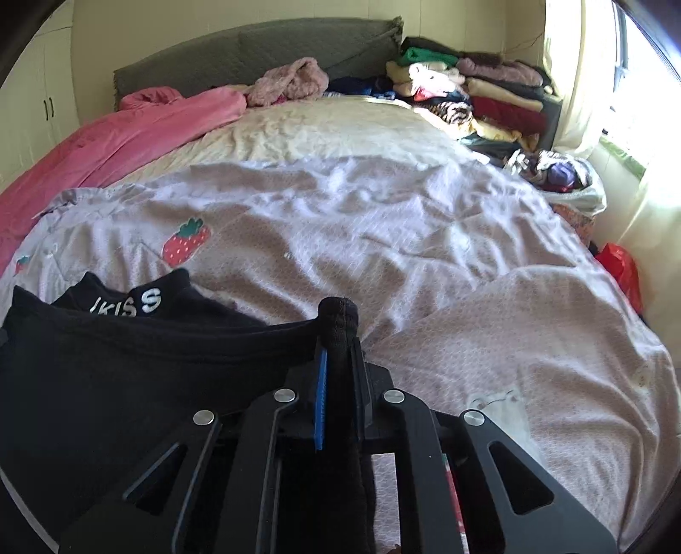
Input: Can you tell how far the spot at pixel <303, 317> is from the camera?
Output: approx. 6.8 inches
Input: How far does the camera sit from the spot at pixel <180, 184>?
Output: approx. 12.9 inches
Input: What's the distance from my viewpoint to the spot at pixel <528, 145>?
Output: approx. 40.9 inches
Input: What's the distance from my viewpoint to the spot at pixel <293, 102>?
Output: approx. 42.0 inches
